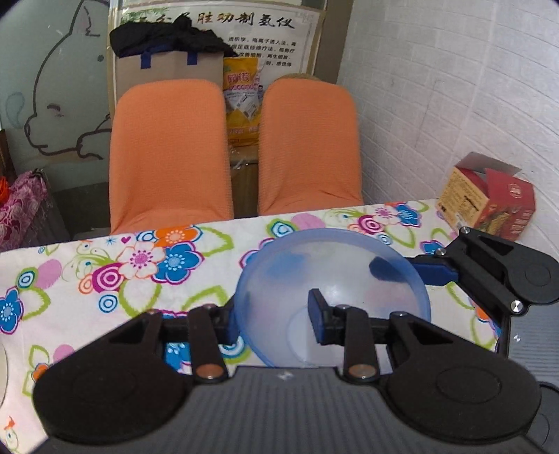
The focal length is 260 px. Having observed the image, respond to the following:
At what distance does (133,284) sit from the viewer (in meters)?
0.278

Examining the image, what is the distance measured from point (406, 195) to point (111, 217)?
3.279 ft

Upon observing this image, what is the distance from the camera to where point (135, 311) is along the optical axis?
0.830 feet

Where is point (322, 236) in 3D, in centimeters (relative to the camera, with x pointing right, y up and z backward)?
(2.0, -0.3, -15.0)

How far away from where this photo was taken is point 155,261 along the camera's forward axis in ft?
1.024

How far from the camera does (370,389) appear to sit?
52 millimetres

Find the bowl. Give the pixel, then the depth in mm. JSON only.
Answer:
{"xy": [332, 279], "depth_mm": 156}

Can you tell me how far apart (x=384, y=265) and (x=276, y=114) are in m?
0.716

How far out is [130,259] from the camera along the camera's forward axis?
30.6 centimetres

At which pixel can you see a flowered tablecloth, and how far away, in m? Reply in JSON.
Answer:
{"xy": [122, 279], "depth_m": 0.279}

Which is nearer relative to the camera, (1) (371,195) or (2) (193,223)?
(2) (193,223)

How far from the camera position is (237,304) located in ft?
0.377

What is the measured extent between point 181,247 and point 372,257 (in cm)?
27.2

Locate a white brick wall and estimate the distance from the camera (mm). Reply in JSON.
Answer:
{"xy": [437, 87], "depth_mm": 638}

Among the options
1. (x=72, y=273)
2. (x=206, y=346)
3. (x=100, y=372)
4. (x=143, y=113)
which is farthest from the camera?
(x=143, y=113)

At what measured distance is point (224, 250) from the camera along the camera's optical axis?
0.347m

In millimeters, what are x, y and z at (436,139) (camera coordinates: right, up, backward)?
(473, 297, -697)

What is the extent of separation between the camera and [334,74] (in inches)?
44.81

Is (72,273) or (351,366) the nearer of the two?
(351,366)

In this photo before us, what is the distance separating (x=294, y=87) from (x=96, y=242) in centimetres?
70.5
